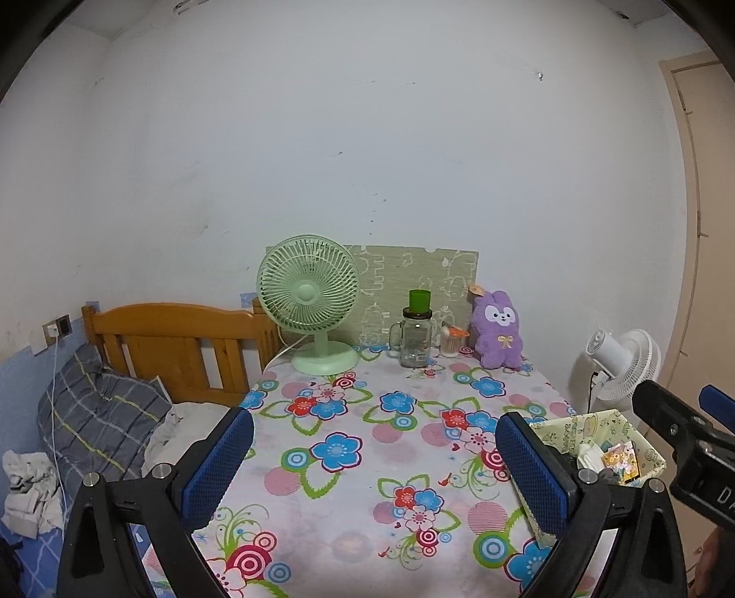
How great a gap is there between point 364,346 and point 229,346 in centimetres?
41.3

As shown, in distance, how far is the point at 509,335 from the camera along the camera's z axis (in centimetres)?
68.2

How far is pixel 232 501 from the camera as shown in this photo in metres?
0.293

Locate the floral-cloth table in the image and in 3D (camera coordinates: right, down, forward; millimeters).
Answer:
(351,445), at (-27, 234, 427)

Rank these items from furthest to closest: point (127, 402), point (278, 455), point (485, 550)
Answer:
point (127, 402), point (278, 455), point (485, 550)

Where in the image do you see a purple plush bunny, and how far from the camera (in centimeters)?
(498, 331), 68.8 centimeters

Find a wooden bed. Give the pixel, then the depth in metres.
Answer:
(175, 350), 0.822 metres

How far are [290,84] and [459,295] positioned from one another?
788 mm

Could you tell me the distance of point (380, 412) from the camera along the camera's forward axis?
1.701 feet

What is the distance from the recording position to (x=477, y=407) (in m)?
0.522

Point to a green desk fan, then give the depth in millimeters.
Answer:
(309, 302), 570 millimeters

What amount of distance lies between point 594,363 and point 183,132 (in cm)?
161.8

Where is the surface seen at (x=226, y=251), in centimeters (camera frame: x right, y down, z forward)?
(-41.0, -14.4, 77.7)

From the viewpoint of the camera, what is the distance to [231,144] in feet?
2.294

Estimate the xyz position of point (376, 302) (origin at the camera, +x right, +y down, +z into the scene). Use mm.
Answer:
(25, 9, 807)

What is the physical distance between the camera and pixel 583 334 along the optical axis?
2.640 ft

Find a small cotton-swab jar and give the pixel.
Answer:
[451, 341]

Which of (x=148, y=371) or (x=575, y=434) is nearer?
(x=575, y=434)

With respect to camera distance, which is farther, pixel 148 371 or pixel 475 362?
pixel 148 371

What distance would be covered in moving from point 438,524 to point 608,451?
0.278m

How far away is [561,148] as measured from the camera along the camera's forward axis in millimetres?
668

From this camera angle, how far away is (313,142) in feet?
2.305
